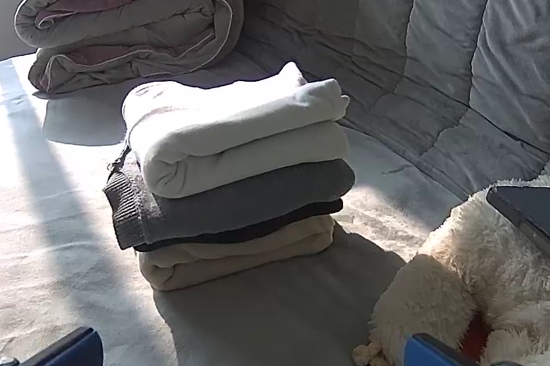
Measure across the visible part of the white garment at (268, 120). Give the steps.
True span ≈ 18.4 cm
Edge pixels: (130, 146), (346, 106)
Apparent span = sqrt((346 - 130)^2 + (146 - 106)^2) = 220 px
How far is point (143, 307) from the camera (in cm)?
40.4
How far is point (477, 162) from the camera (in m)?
0.49
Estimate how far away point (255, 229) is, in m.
0.41
